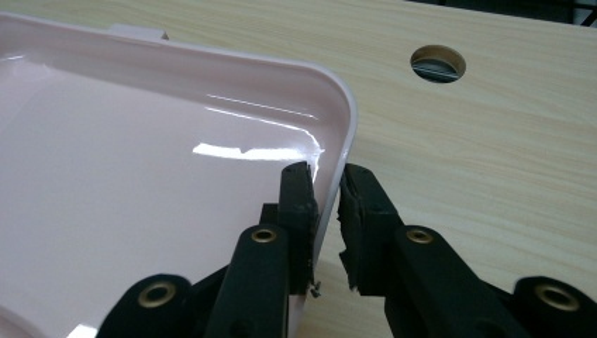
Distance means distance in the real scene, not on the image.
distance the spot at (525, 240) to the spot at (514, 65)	17 centimeters
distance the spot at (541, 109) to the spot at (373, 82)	14 centimeters
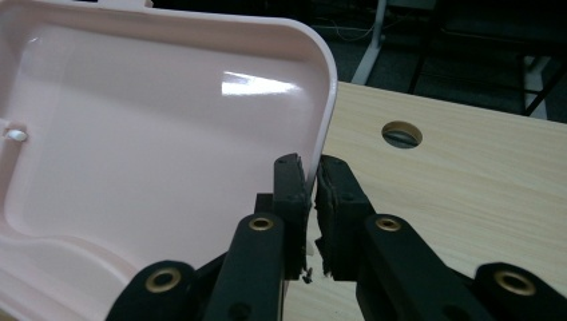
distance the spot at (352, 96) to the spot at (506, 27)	86 centimeters
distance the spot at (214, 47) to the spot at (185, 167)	7 centimeters
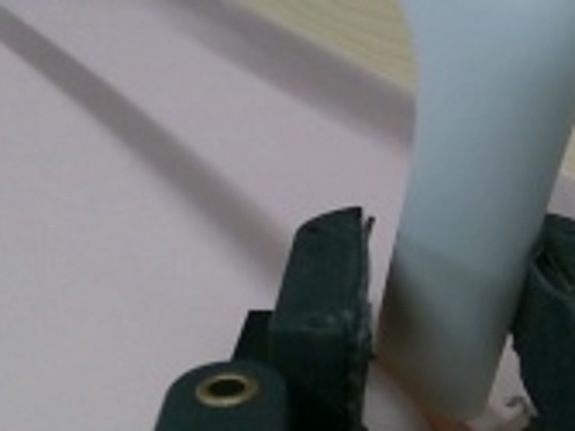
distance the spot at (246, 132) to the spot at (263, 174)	2 centimeters
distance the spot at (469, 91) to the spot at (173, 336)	8 centimeters
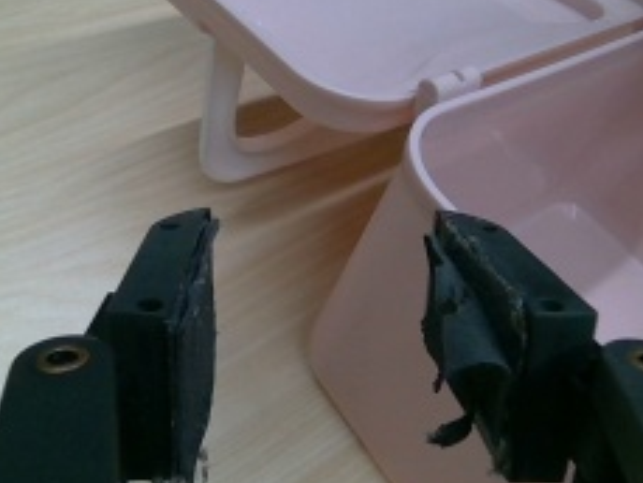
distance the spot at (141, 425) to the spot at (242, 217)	22 centimeters
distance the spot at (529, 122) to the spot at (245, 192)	14 centimeters
